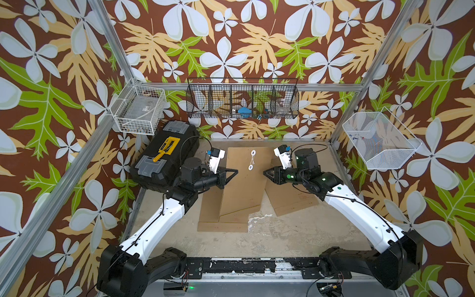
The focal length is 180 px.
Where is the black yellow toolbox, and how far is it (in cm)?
(153, 169), 85.7 cm
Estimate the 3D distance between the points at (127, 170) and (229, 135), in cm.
64.4
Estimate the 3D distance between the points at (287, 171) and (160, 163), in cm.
59.9
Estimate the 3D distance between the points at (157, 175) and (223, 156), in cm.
37.3
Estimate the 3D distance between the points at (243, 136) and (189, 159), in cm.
70.3
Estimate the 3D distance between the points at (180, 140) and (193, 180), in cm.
45.4
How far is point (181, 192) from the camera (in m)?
0.581
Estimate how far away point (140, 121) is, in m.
0.772
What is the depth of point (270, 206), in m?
0.941
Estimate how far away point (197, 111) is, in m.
1.105
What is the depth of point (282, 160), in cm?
68.8
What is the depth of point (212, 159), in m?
0.663
